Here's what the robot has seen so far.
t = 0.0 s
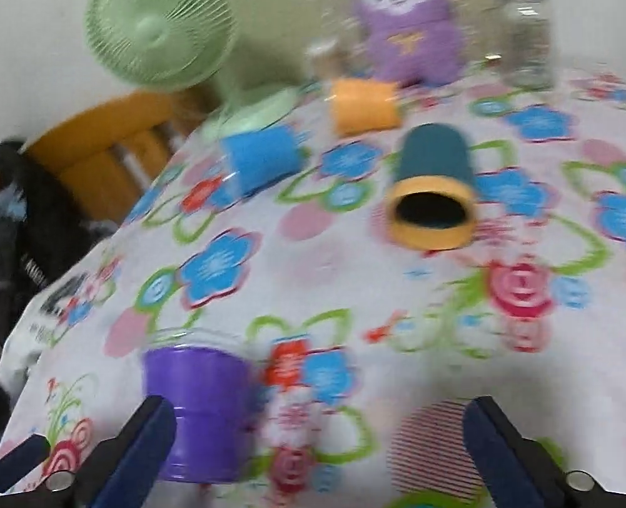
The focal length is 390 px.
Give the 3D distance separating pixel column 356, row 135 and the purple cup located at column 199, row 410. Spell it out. Thirty-six centimetres
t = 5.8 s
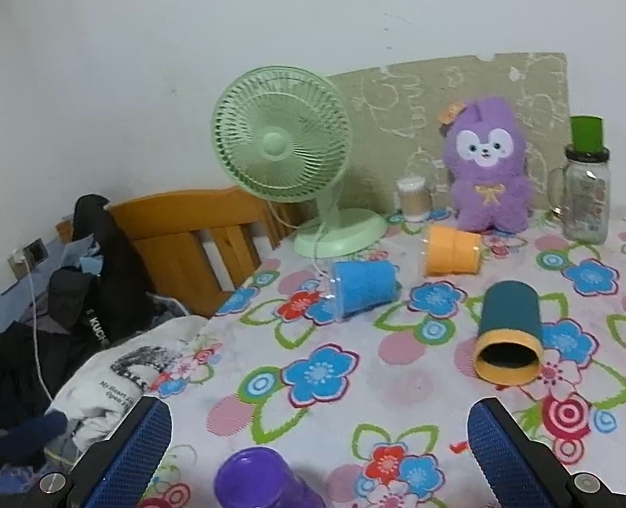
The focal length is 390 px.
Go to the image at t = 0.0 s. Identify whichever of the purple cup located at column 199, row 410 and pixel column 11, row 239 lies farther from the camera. Pixel column 11, row 239
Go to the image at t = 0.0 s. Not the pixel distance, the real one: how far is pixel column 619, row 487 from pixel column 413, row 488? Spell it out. Twelve centimetres
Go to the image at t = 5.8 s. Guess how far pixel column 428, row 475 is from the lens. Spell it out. Twenty-six centimetres
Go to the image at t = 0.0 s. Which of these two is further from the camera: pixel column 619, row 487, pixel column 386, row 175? Pixel column 386, row 175
